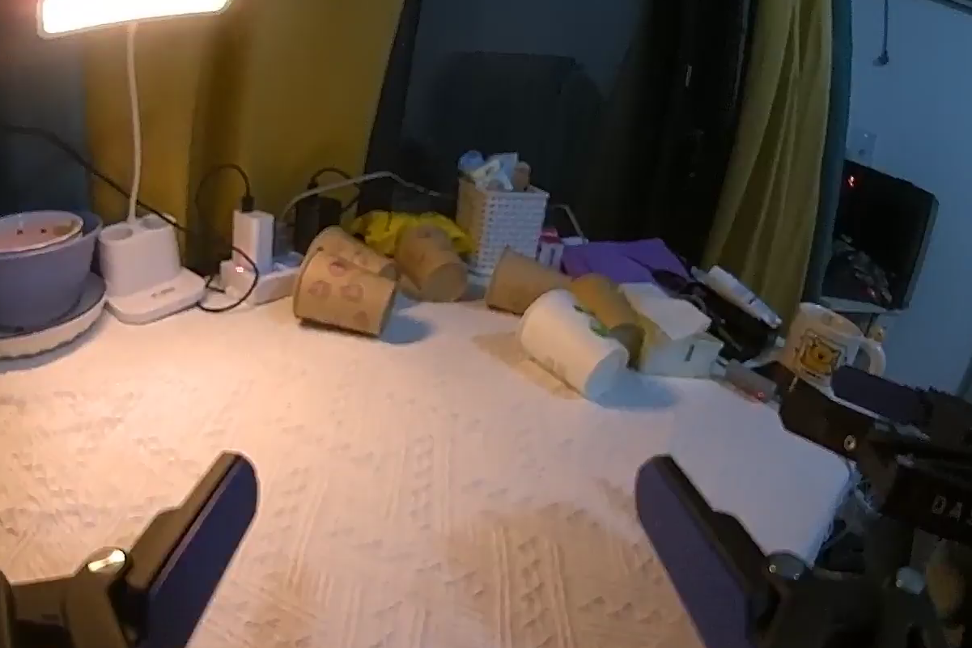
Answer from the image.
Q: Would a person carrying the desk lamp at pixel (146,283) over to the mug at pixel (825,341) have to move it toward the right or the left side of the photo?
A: Right.
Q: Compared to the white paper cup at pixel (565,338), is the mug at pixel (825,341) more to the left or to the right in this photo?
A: Right.
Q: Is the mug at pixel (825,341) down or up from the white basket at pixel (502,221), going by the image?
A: Down.
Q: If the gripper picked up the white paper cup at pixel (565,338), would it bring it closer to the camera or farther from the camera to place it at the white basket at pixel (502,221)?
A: Farther.
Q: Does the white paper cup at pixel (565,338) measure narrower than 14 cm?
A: Yes.
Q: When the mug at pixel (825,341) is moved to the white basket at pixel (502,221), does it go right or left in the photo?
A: Left.
